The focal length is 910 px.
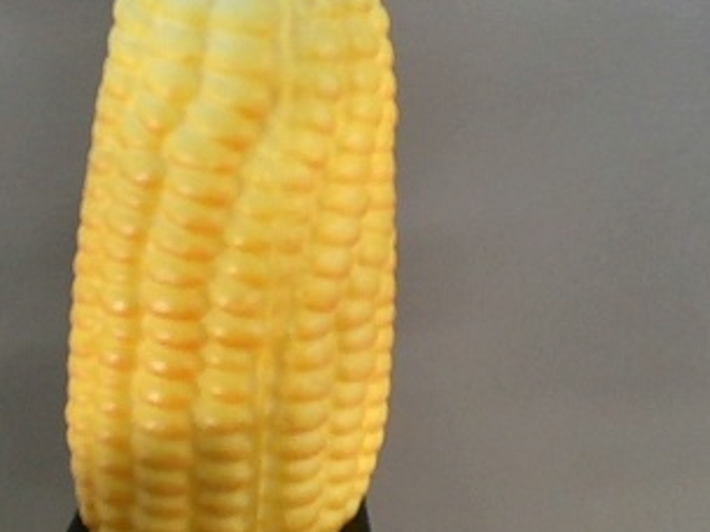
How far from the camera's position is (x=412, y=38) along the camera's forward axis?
222mm

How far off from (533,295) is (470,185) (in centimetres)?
3.8

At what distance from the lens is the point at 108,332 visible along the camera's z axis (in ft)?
0.39

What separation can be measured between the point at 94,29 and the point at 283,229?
0.14 meters

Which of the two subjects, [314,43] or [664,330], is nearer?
[314,43]

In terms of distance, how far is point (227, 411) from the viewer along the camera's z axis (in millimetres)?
119

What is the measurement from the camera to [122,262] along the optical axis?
0.12 m

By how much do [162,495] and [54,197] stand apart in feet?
0.47

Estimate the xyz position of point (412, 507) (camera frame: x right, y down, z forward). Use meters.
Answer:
(0.017, 0.075, 0.291)

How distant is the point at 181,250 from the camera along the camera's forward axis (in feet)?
0.37

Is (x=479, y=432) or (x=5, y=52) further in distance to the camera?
(x=479, y=432)

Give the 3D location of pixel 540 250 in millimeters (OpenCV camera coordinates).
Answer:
(49, -5, 248)

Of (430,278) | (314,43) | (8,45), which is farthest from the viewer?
(430,278)

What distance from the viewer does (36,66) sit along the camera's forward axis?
22.7 centimetres

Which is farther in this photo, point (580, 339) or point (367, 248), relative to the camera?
point (580, 339)

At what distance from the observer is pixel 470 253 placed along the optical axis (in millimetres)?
249

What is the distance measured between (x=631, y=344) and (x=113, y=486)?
17.7 centimetres

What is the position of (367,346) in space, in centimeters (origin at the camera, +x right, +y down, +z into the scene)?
(0.2, 1.1, 12.5)

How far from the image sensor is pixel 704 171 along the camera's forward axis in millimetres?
238

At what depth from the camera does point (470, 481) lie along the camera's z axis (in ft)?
0.94

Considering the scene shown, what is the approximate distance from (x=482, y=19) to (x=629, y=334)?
0.328 feet

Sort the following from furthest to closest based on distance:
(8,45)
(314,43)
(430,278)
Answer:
1. (430,278)
2. (8,45)
3. (314,43)

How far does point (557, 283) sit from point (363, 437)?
0.441 ft
